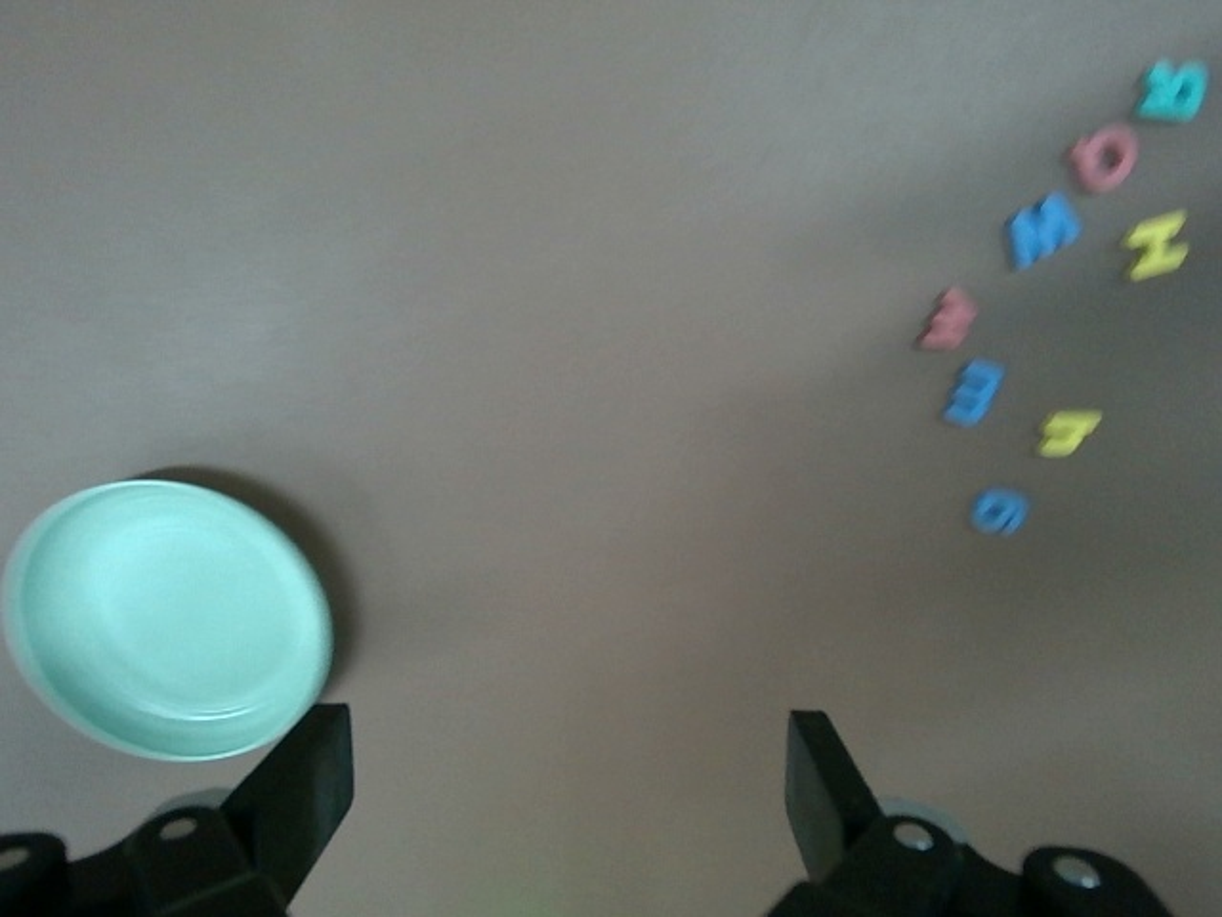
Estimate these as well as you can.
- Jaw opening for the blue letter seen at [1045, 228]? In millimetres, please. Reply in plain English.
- Width-wise, the blue letter seen at [1045, 228] comes in at 43mm.
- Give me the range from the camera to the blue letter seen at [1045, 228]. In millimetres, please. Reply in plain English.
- The range from the camera to the blue letter seen at [1045, 228] is 451mm.
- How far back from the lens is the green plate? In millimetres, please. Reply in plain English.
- The photo places the green plate at a depth of 491mm.
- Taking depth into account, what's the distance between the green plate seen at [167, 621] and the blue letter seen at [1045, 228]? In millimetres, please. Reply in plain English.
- In the real scene, the green plate seen at [167, 621] and the blue letter seen at [1045, 228] are separated by 618mm, point to point.
